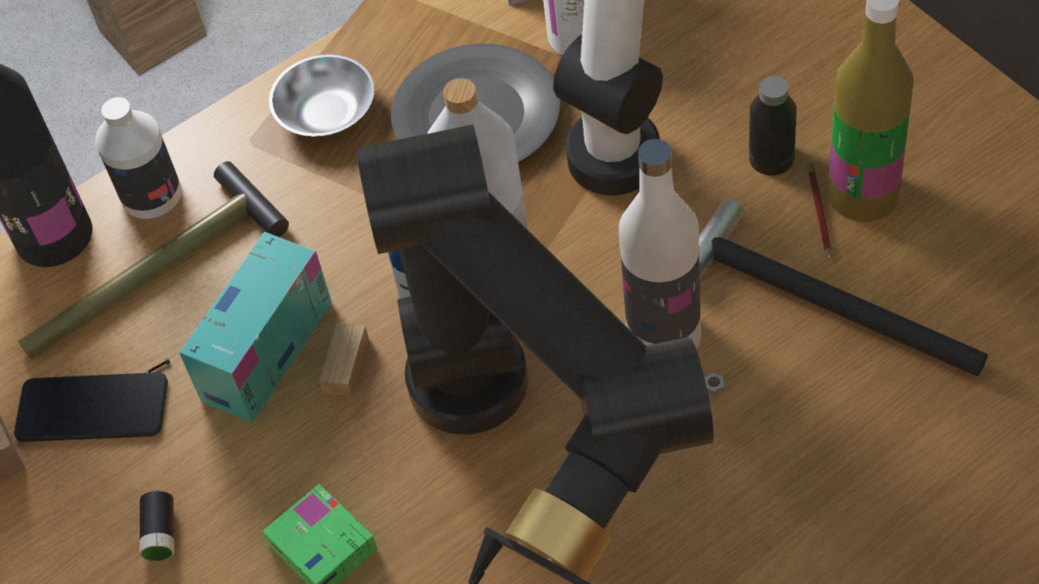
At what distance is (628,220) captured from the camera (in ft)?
5.737

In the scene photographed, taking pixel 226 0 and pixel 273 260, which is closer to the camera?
pixel 273 260

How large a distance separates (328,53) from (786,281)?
627 mm

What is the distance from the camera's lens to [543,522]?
5.071 ft

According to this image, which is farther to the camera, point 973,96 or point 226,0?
point 226,0

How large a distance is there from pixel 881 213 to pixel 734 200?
0.510ft

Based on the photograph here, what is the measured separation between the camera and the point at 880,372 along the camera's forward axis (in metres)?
1.871

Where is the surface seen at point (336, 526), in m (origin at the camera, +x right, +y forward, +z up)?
(-0.177, 1.795, -0.227)

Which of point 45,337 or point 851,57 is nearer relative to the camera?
point 851,57

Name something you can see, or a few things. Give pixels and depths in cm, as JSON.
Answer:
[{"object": "bowl", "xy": [321, 96], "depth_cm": 214.3}, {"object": "bottle", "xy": [137, 161], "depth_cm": 199.0}]

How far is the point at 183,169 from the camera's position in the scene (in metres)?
2.106

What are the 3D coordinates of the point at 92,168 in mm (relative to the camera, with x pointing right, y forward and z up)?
(-760, 3311, 220)

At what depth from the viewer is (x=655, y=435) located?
1573 millimetres

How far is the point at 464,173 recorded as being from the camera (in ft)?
5.080

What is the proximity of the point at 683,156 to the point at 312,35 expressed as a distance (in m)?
1.539

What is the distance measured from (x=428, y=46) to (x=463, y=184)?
662 mm

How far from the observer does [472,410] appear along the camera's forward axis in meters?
1.849

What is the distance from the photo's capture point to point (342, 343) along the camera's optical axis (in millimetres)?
1922
